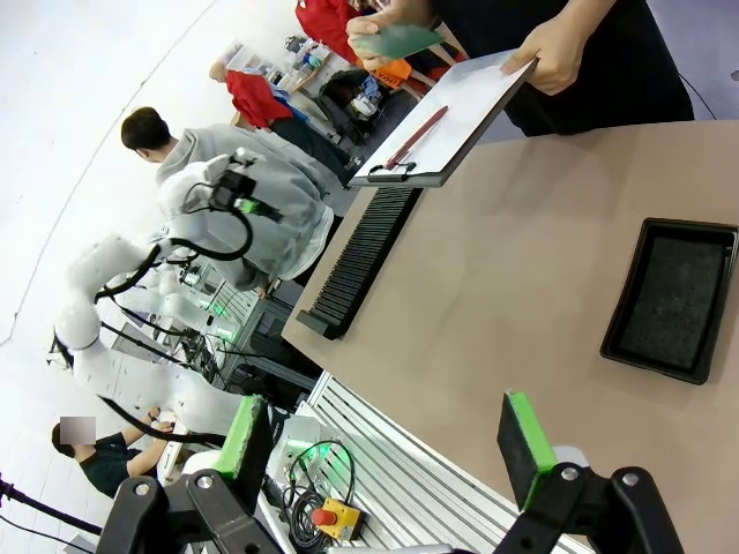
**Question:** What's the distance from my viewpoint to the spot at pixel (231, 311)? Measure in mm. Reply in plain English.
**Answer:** I'd say 2168 millimetres.

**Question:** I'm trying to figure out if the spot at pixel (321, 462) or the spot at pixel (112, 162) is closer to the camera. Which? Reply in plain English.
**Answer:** The spot at pixel (321, 462) is nearer.

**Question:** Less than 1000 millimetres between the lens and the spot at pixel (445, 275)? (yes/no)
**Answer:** Yes.

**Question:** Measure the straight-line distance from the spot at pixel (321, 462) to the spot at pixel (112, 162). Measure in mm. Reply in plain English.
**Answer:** The distance is about 4608 millimetres.

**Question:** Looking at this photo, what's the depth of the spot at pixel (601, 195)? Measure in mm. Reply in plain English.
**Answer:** Its depth is about 561 millimetres.

